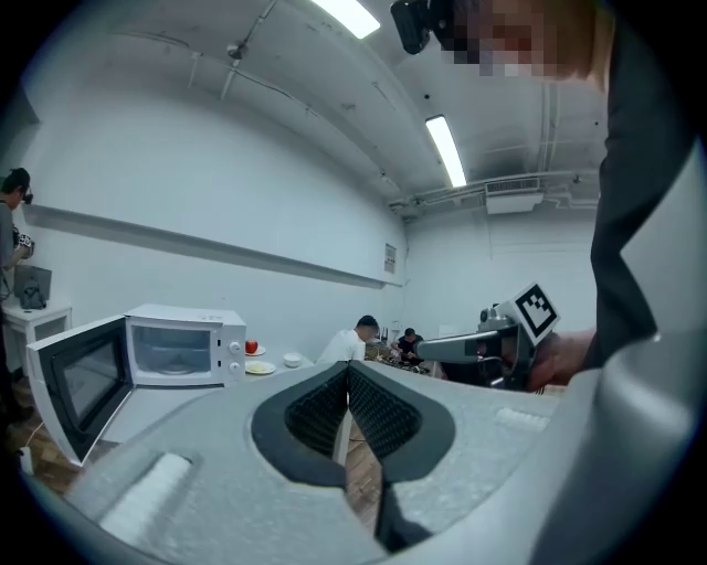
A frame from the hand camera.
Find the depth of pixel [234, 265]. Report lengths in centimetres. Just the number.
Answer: 143.4
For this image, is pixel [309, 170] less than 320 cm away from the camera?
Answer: Yes.
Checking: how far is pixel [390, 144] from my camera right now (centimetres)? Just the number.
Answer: 200.8
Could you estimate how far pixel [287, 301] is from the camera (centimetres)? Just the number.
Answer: 183.9
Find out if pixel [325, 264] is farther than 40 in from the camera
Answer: Yes.
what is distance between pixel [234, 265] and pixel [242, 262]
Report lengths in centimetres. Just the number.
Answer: 8.3
